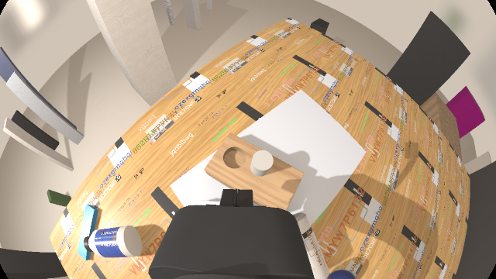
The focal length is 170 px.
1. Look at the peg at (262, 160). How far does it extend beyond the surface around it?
3.4 cm
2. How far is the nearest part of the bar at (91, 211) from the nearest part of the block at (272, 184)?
24.8 cm
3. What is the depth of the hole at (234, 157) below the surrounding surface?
1.6 cm
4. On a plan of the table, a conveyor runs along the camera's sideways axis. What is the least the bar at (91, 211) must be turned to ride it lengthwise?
78 degrees
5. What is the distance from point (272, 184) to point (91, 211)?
35.0 cm
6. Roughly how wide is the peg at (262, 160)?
2.9 cm
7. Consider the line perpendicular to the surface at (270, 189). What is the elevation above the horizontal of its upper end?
90 degrees
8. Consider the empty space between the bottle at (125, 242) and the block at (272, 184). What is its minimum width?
16.2 cm
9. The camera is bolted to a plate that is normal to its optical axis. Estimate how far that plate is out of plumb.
64 degrees
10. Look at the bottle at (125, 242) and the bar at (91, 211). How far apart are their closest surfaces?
1.2 cm
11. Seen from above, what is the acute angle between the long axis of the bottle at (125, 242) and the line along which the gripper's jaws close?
19 degrees
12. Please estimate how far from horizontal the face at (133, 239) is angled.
90 degrees
